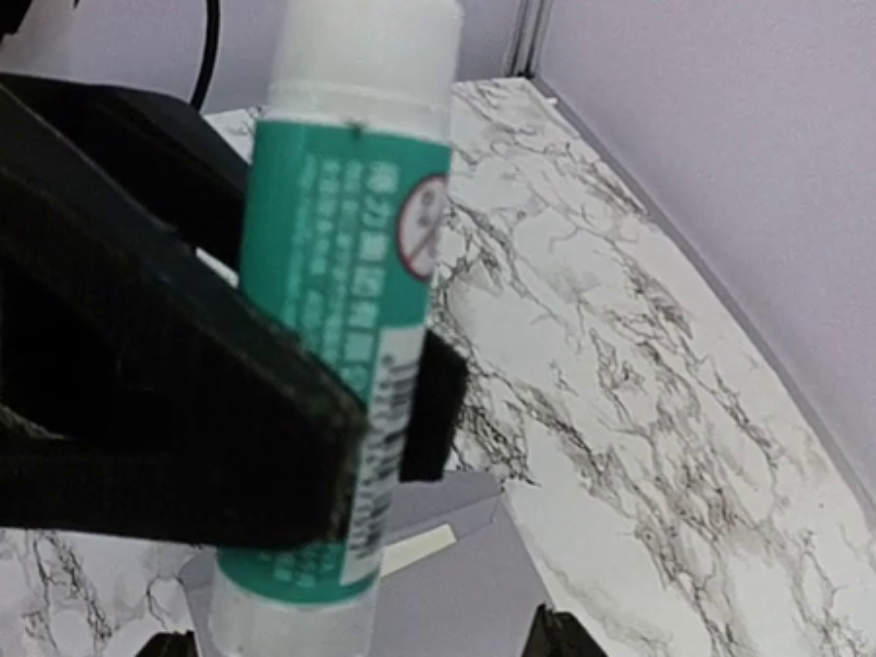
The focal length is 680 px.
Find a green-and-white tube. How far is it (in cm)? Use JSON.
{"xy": [350, 153], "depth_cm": 5.7}
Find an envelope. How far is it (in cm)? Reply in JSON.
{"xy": [455, 618], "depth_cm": 39.1}
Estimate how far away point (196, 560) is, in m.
0.408
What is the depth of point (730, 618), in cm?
38.8
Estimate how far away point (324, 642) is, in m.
0.068
